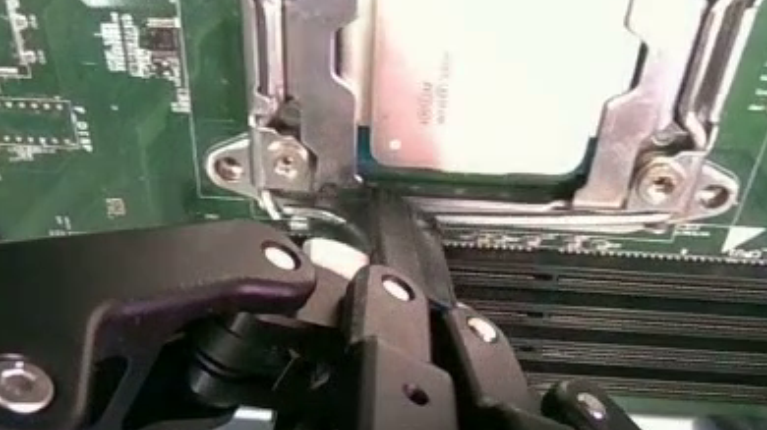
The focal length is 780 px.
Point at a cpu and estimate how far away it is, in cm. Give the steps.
Location: (496, 48)
Opposite edges: (374, 48), (638, 48)
Size in the image = 638 - 374 = 264 px
Physical size ≈ 4.4 cm
Distance = focal length × physical size / size in the image = 780 × 4.4 / 264 = 13.0 cm
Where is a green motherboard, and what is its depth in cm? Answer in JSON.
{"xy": [4, 28], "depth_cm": 14.3}
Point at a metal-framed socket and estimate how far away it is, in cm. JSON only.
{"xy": [299, 28], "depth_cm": 13.1}
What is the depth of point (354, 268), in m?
0.131
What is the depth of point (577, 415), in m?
0.115
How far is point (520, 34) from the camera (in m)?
0.127
